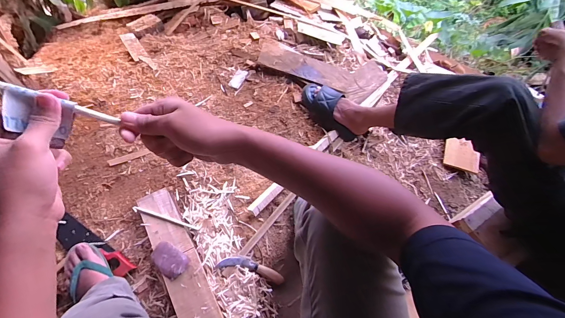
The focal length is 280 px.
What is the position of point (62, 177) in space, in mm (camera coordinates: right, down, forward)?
(-684, 57, 864)

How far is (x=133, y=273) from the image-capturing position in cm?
75.3

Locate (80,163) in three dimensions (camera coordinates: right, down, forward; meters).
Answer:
(-0.651, 0.015, 0.899)

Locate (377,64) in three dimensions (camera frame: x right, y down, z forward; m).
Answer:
(0.438, -0.437, 1.291)

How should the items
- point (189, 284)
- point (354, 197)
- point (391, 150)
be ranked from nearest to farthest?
point (354, 197)
point (189, 284)
point (391, 150)

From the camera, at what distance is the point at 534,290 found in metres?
0.232

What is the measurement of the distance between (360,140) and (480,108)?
0.459m

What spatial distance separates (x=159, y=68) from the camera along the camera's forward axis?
107.7cm

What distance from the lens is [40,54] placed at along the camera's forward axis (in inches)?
43.76

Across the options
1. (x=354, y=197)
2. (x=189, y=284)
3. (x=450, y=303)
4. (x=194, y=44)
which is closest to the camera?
(x=450, y=303)

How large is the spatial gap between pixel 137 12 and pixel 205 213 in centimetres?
99.3

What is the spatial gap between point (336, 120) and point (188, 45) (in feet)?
2.269

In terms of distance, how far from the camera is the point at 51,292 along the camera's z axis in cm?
27.7

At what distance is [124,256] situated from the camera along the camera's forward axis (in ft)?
2.510

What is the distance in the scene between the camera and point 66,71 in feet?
3.301

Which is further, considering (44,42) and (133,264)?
(44,42)

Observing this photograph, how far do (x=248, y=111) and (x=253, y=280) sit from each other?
582mm

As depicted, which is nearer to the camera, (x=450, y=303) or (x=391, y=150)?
(x=450, y=303)

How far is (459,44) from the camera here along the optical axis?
1740mm

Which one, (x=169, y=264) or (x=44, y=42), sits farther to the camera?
(x=44, y=42)

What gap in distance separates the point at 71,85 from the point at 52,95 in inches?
34.52

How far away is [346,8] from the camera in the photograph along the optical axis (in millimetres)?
1802

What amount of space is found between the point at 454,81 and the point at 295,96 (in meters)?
0.554
